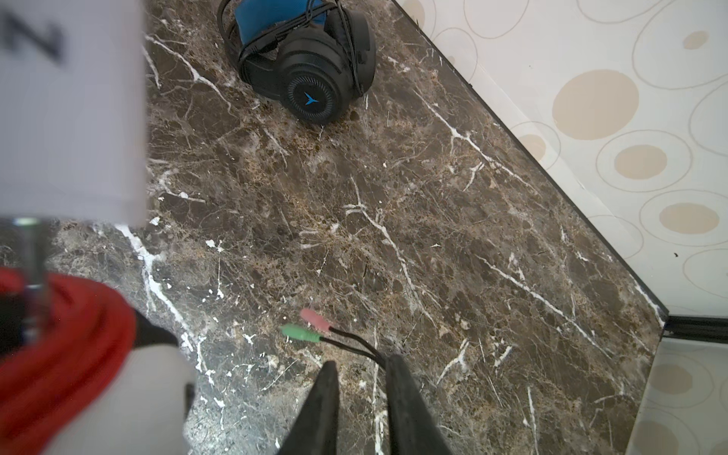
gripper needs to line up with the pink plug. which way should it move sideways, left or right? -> Left
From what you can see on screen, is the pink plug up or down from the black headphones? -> Down
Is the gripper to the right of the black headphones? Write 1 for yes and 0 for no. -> 1
